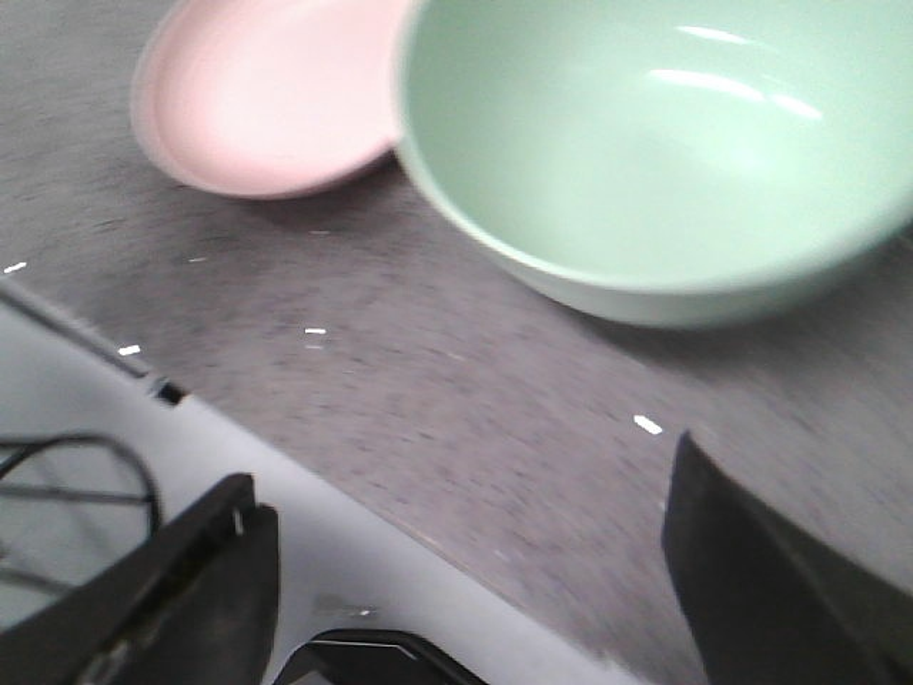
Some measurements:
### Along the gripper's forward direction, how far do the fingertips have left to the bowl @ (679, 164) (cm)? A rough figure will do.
about 23 centimetres

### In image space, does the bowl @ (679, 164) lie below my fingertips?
no

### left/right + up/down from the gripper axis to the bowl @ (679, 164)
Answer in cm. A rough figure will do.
right by 10 centimetres, then up by 3 centimetres

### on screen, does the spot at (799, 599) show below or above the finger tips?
below

